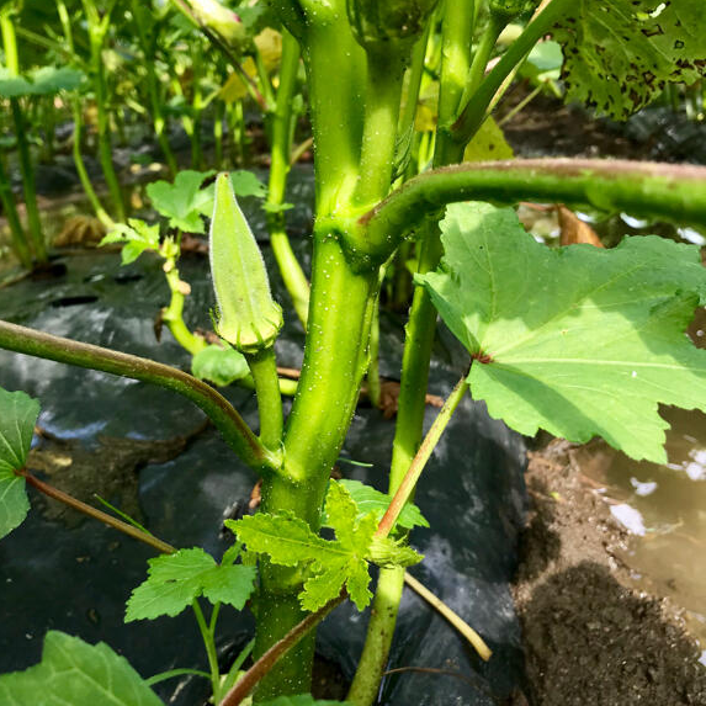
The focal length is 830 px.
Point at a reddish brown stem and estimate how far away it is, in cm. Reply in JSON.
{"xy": [95, 513], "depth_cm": 32.3}
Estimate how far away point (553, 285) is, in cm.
32.7
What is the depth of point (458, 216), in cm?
34.6
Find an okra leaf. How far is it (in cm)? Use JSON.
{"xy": [70, 678], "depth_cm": 26.2}
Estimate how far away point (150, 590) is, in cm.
33.2
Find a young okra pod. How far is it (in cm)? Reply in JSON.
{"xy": [239, 277], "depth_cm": 31.0}
